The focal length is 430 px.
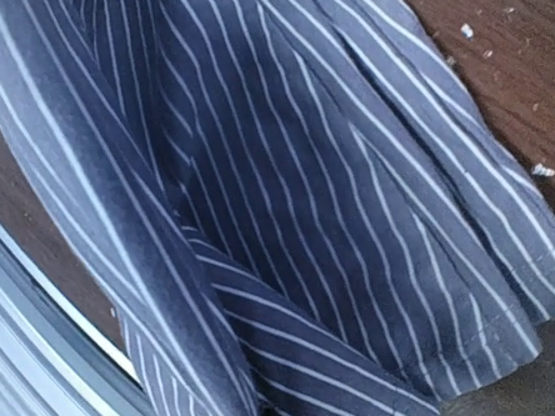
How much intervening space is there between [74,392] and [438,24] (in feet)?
0.698

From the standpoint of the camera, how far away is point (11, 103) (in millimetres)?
69

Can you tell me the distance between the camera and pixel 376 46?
0.105 m

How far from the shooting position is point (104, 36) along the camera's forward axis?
119 millimetres

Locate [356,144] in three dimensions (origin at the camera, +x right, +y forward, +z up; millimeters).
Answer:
(21, 110, 17)

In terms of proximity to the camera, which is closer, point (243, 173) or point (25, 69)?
point (25, 69)

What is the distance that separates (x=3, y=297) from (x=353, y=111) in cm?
19.9

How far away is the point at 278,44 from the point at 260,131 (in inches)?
1.00

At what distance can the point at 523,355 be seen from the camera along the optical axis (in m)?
0.098

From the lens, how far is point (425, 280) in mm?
108

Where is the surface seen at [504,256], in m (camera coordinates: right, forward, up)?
(0.059, 0.099, -0.013)

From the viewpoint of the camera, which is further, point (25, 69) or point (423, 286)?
point (423, 286)

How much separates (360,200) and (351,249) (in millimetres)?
14

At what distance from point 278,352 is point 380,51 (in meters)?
0.080

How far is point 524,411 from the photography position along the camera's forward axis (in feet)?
0.349

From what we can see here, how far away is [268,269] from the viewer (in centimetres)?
12.3

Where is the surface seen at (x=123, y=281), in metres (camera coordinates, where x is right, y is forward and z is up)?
(-0.029, 0.075, -0.014)

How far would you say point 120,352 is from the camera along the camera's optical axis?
0.176 meters

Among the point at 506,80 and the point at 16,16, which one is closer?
the point at 16,16

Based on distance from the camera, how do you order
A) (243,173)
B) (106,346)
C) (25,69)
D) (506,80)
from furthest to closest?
(106,346), (243,173), (506,80), (25,69)

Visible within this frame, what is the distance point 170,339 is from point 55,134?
0.145 ft

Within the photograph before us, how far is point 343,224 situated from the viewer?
115 millimetres

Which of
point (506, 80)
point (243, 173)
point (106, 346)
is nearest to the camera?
point (506, 80)
